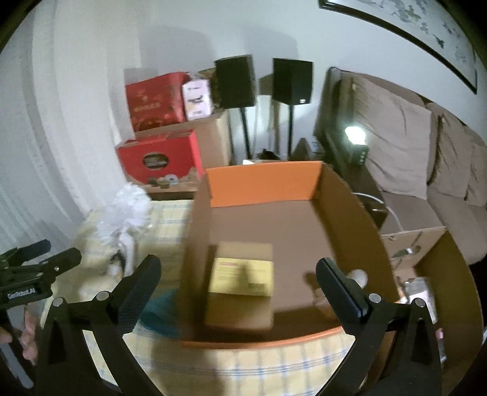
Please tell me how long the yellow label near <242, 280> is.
approx. 74 millimetres
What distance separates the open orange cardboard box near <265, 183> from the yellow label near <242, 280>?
approx. 211 millimetres
